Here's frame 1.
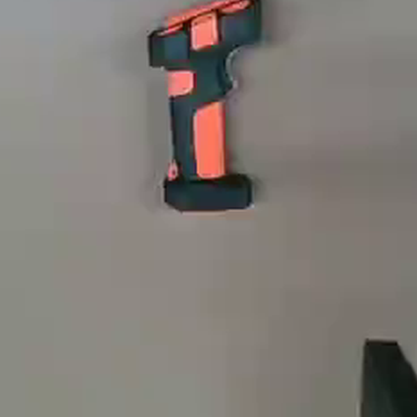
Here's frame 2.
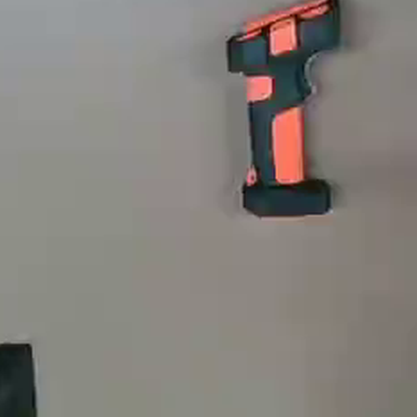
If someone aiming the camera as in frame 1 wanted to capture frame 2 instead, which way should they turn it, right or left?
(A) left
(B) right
A

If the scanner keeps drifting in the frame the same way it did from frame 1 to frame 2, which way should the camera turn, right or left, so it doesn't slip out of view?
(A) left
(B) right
B

